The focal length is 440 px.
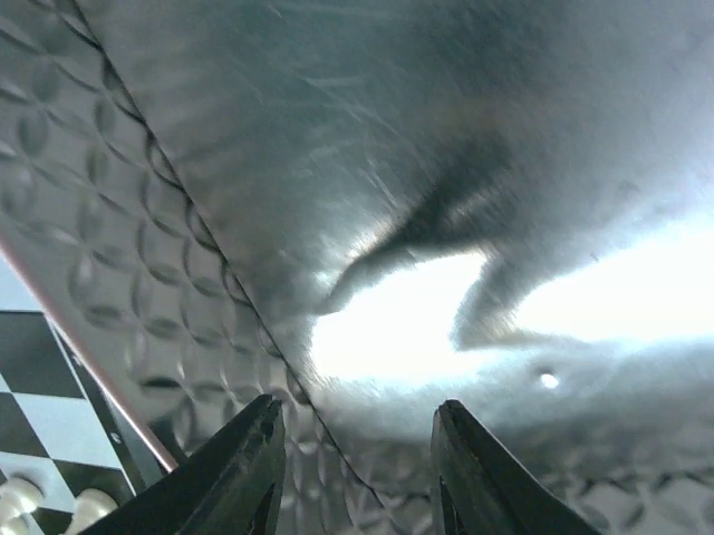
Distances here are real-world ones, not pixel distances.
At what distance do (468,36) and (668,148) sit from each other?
0.147ft

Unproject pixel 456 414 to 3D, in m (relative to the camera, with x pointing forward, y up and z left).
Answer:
(0.081, -0.028, -0.019)

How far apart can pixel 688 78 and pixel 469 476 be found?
0.263 feet

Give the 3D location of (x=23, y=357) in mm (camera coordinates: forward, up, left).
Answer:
(134, -29, 103)

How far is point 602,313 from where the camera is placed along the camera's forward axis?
10.2cm

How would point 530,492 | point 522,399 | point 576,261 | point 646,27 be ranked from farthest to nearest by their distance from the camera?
point 522,399
point 576,261
point 646,27
point 530,492

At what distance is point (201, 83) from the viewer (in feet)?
0.336

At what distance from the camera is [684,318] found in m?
0.098

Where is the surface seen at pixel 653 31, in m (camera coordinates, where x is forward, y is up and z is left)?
(0.077, 0.042, -0.053)

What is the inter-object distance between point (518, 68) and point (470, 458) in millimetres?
72

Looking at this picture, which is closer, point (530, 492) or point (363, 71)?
point (530, 492)

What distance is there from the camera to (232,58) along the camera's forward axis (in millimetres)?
98

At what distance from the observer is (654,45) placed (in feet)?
0.255

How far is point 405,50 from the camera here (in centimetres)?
8.9

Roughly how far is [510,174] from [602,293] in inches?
1.41

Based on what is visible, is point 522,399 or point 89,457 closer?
point 522,399

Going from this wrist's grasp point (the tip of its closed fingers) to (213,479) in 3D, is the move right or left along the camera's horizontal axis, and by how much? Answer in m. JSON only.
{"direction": "left", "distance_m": 0.021}

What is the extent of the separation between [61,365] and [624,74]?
0.163 meters

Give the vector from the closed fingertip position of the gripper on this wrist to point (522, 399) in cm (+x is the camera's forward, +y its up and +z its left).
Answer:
(2.3, -0.4, -4.4)

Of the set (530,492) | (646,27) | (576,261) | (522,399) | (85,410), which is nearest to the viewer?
(530,492)

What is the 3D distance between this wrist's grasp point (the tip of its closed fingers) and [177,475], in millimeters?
45

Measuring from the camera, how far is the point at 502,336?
11.1cm

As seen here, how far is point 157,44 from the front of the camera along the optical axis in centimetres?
10.1

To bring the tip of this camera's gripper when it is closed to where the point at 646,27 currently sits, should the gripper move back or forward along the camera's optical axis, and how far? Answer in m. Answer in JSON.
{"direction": "back", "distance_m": 0.019}

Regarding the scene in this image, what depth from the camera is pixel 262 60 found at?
0.097m

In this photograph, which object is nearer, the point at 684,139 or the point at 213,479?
the point at 213,479

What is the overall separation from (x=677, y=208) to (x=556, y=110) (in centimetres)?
3.2
